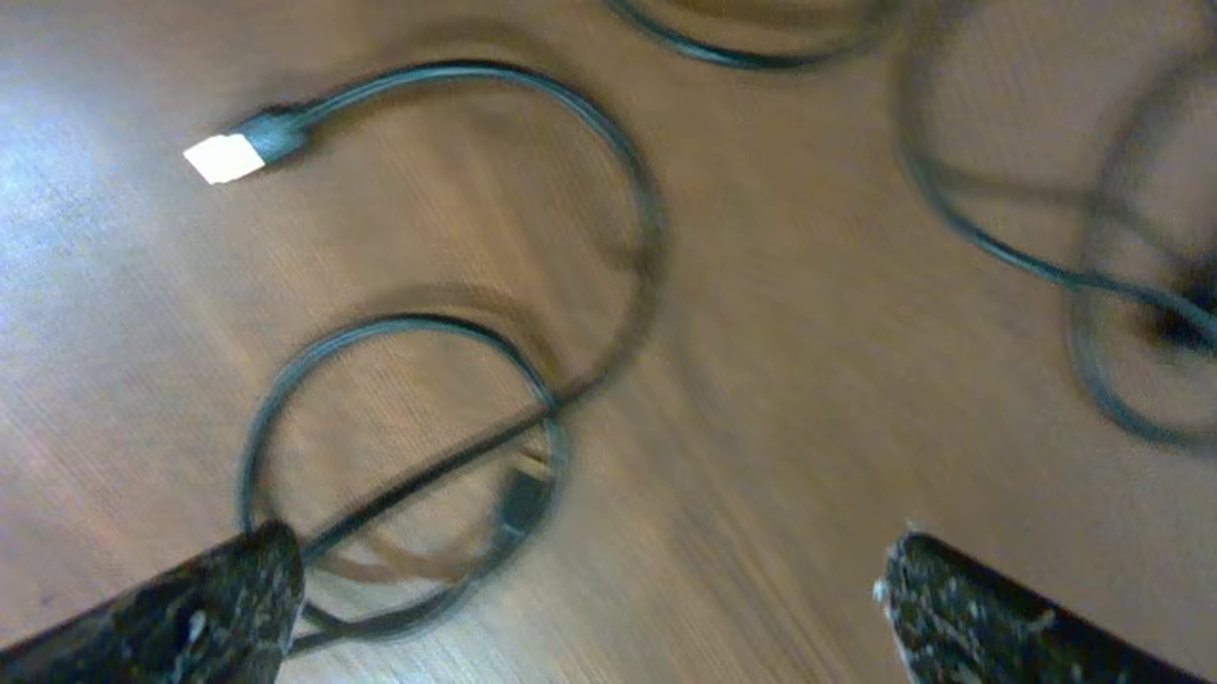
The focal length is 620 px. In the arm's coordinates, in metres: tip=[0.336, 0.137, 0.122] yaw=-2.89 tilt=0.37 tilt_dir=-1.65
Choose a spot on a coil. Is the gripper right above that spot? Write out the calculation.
Coil: pixel (398, 456)
Going straight down, the gripper lands at: (561, 394)
Gap right in the picture: about -0.061 m
Gap up in the picture: about -0.023 m
Picture right, in the arm's axes = (cos(yaw), sin(yaw)) = (cos(-2.89), sin(-2.89)) = (-0.969, -0.249)
Picture up, in the arm's axes = (-sin(yaw), cos(yaw)) = (0.249, -0.969)
Move = gap right * picture right + gap up * picture up = -0.061 * (-0.969, -0.249) + (-0.023) * (0.249, -0.969) = (0.053, 0.037) m
Goal = tip + move = (0.336, 0.137) + (0.053, 0.037) = (0.389, 0.174) m
Distance to move = sqrt(0.053^2 + 0.037^2) = 0.065 m
Lined up (within 0.02 m)? 0.065 >= 0.02, so no
